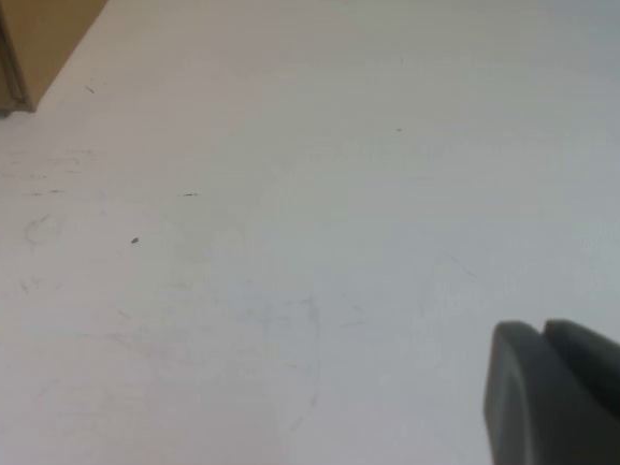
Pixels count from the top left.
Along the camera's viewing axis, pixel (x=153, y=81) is 501 mm out.
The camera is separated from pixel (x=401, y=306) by 312 mm.
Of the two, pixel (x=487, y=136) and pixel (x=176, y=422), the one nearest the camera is pixel (x=176, y=422).
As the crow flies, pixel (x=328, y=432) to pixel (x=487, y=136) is 252 mm.
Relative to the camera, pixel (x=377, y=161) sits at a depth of 412 mm.
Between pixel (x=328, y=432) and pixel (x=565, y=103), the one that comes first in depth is pixel (x=328, y=432).
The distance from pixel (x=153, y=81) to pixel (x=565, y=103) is 303 mm.
